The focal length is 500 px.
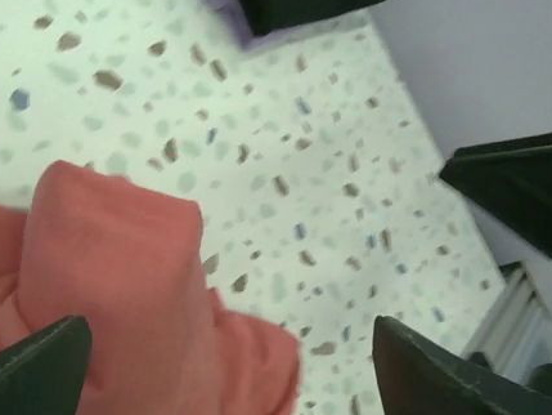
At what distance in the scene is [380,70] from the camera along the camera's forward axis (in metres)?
0.64

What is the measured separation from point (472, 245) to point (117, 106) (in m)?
0.48

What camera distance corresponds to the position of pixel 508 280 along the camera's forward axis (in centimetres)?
69.5

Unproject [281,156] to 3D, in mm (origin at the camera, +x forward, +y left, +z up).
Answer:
(481, -4, 47)

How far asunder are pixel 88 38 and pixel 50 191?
0.665ft

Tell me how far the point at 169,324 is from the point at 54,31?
0.26m

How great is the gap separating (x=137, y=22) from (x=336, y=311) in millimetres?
304

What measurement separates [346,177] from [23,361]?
1.496ft

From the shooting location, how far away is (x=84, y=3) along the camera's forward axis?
1.287ft

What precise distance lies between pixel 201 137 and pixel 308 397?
235 millimetres

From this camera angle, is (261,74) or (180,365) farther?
(261,74)

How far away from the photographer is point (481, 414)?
77 millimetres

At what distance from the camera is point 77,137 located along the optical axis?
353mm

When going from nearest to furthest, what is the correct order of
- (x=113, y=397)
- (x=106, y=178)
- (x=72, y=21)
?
1. (x=113, y=397)
2. (x=106, y=178)
3. (x=72, y=21)

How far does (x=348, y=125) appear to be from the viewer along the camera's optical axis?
564mm

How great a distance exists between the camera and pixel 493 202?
11.64 inches

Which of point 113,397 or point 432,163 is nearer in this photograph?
point 113,397

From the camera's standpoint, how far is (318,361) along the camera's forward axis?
1.407 ft

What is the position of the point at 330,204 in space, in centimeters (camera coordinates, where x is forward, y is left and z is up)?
(50.4, -5.3, 0.2)

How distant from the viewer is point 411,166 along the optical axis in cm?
61.9

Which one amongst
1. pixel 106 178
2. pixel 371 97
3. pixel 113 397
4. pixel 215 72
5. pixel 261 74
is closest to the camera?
pixel 113 397

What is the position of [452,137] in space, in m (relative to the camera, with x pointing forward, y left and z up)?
(0.708, -0.242, 0.096)
